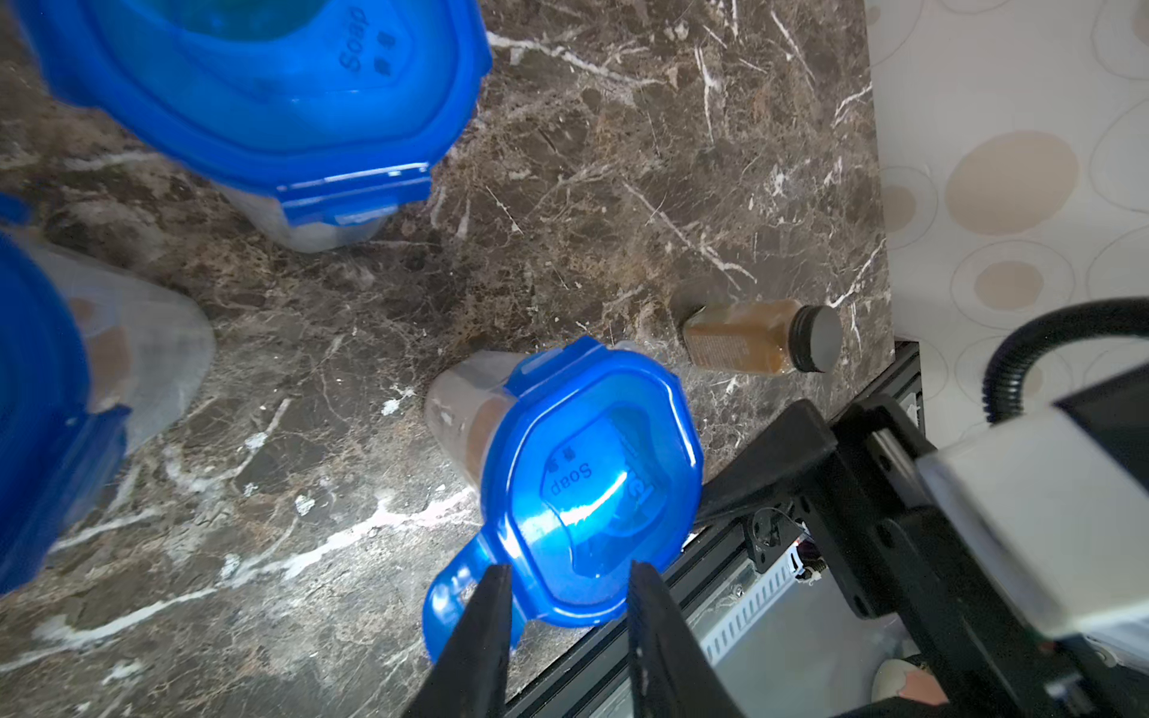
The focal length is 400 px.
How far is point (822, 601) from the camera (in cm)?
49.1
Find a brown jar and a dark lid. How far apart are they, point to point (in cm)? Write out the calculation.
Brown jar: pixel (756, 337), depth: about 28.7 cm
Dark lid: pixel (815, 327), depth: about 26.0 cm
Offset across the image: about 2.7 cm
Depth offset = 28.7 - 26.0 = 2.7 cm
Total distance = sqrt(offset across the image^2 + depth offset^2) = sqrt(2.7^2 + 2.7^2) = 3.8 cm
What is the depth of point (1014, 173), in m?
0.451
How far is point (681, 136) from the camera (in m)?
0.330
